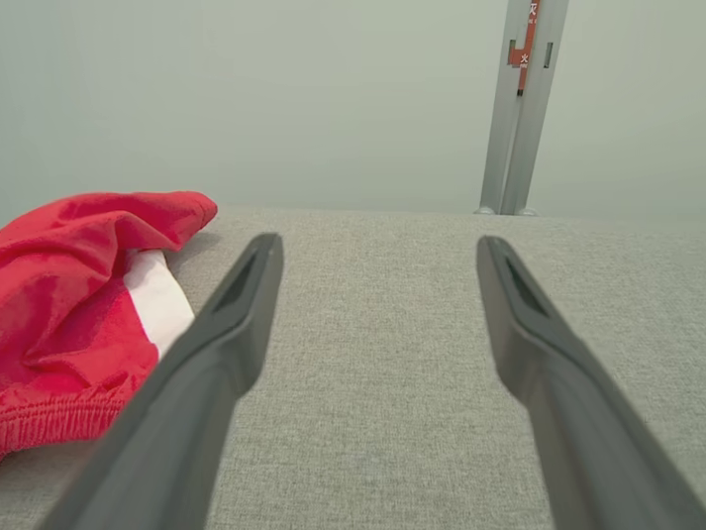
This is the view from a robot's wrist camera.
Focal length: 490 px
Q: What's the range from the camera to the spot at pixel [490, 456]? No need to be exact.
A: Approximately 24 cm.
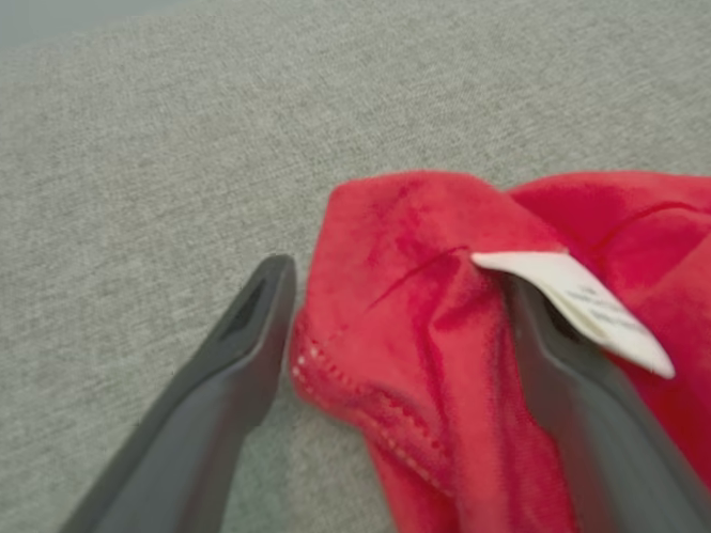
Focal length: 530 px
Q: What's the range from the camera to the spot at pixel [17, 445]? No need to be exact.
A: Approximately 10 cm.
